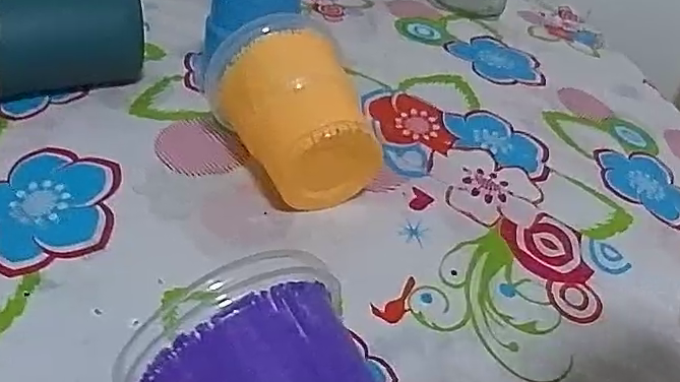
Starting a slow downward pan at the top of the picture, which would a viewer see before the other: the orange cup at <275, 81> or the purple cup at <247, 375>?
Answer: the orange cup
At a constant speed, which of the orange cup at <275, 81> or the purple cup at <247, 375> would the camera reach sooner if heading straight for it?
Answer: the purple cup
